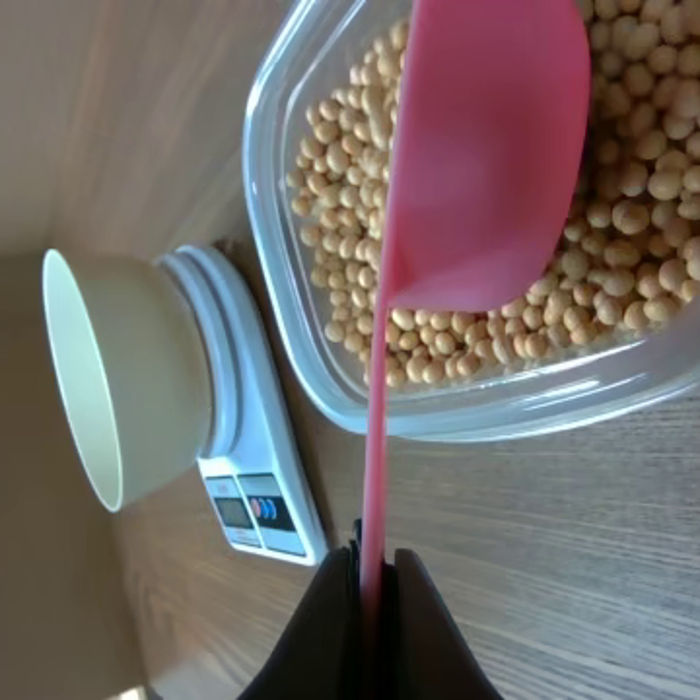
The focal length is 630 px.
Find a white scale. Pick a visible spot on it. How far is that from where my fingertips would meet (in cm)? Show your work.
Where the fingertips would meet: at (373, 580), depth: about 9.5 cm
White scale: at (249, 457), depth: about 40.1 cm
Forward = object depth - fingertip depth = 40.1 - 9.5 = 30.6 cm
Right of the fingertips: about -7.9 cm
Down from the fingertips: about 3.5 cm
Total distance = sqrt(forward^2 + right^2 + down^2) = sqrt(30.6^2 + (-7.9)^2 + 3.5^2) = 31.8 cm
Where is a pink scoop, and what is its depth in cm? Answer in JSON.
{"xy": [494, 69], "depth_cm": 10.6}
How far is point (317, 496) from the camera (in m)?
0.38
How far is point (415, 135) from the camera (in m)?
0.10
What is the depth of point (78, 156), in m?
0.73
